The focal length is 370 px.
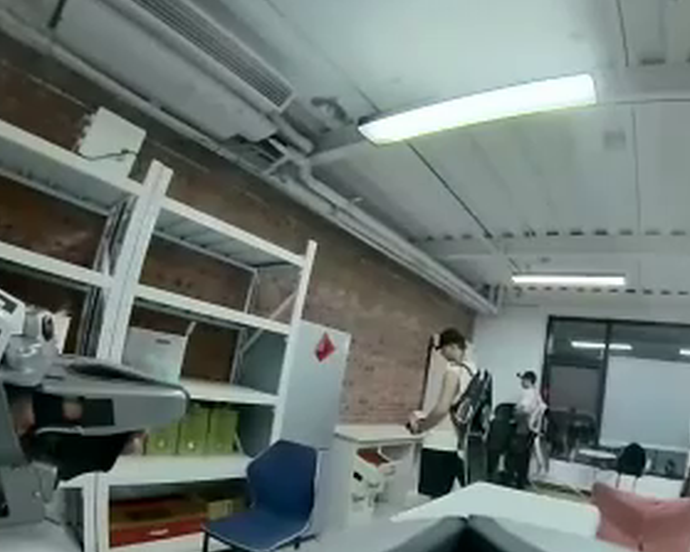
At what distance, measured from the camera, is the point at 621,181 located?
7.119ft

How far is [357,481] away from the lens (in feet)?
8.916

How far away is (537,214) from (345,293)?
1.913 m

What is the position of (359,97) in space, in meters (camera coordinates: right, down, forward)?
(0.051, -1.111, 2.313)

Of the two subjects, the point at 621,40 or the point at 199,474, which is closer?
the point at 621,40

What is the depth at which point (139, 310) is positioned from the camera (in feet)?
7.510

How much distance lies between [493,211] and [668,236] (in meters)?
1.637

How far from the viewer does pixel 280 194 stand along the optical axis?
309.7cm

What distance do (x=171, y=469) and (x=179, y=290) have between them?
3.602 feet

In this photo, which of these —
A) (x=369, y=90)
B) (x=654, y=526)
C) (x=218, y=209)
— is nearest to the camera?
(x=654, y=526)

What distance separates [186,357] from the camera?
96.23 inches

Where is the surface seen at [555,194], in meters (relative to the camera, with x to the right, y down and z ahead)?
(1.617, -0.707, 2.640)

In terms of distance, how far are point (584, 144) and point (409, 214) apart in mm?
1944

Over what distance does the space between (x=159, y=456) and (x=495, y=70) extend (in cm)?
272.6

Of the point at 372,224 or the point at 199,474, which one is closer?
the point at 199,474

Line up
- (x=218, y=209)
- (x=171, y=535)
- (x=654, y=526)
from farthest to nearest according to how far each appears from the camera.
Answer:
(x=218, y=209) → (x=171, y=535) → (x=654, y=526)

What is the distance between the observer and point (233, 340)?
8.792 ft

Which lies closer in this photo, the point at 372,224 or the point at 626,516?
the point at 626,516

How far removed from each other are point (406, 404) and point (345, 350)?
6.432ft

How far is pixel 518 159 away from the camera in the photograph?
7.884ft

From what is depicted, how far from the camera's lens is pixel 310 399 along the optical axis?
94.56 inches

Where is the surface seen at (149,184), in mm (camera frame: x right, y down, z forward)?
(-900, -423, 1740)

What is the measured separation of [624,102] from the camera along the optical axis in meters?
1.363
